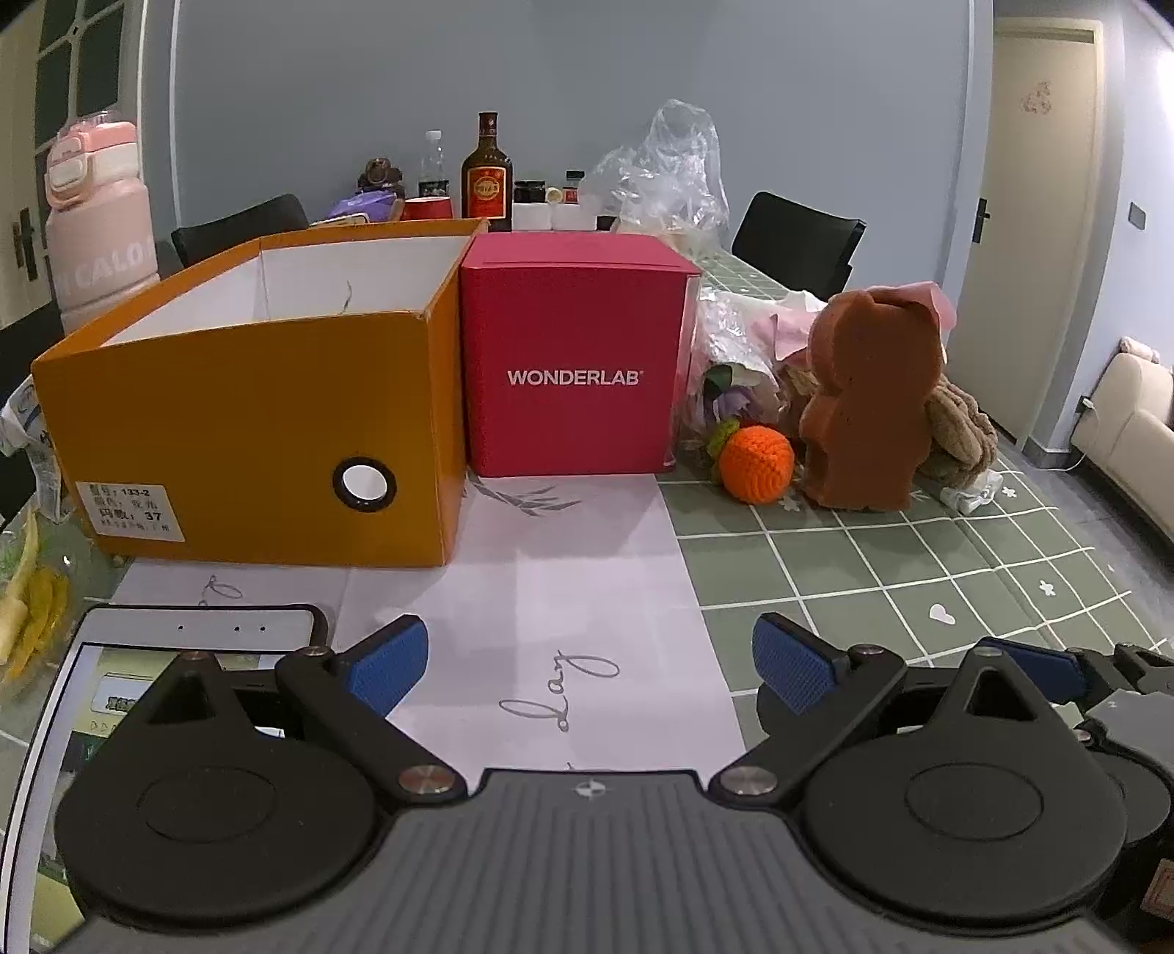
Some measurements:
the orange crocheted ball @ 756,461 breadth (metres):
0.04
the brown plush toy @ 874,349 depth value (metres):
0.24
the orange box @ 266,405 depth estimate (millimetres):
174
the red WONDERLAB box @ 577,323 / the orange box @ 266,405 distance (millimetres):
142
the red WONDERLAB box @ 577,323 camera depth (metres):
0.25
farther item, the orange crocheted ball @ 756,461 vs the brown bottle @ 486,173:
brown bottle
